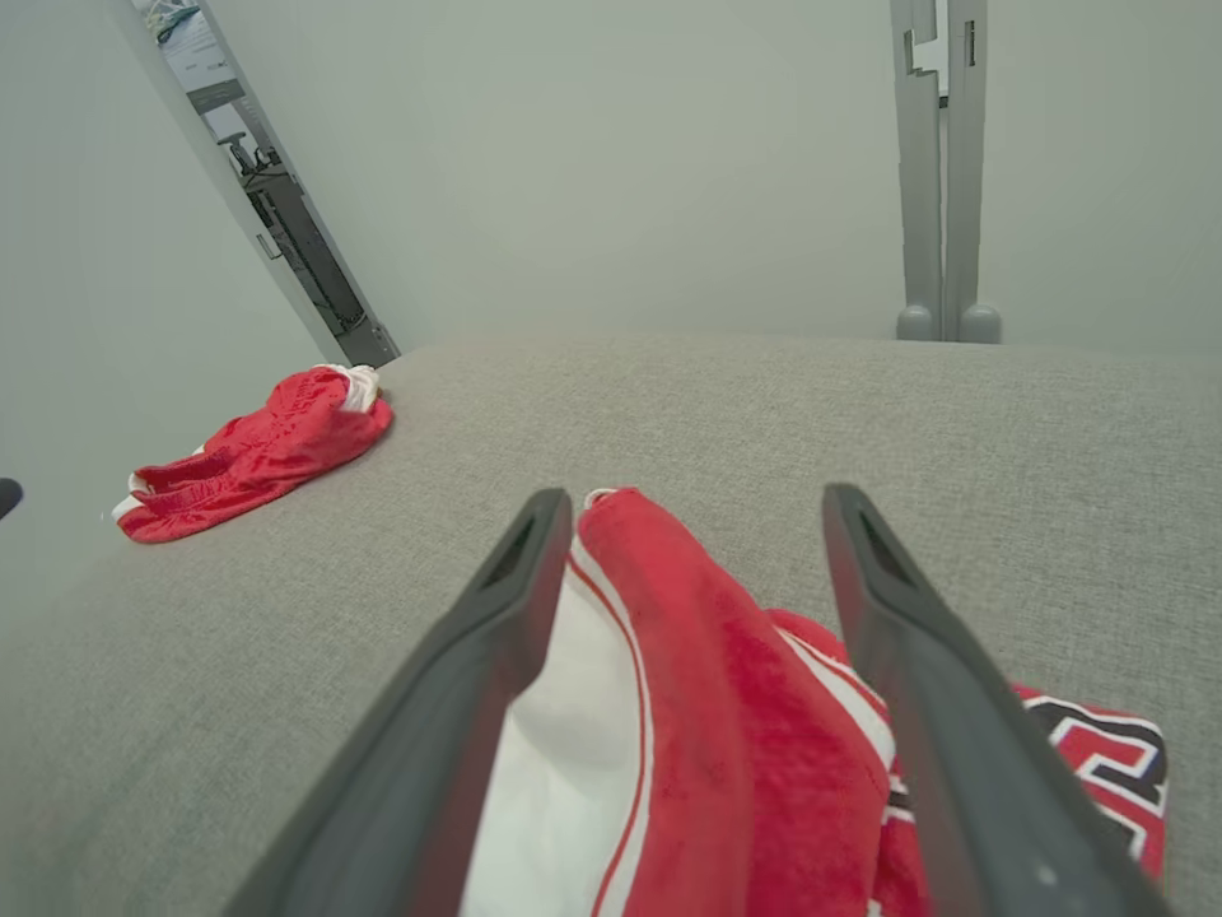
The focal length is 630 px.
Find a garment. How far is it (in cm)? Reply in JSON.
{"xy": [320, 422], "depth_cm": 41.5}
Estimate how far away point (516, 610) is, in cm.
8.1
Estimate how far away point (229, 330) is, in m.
0.84
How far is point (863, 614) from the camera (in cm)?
8.5
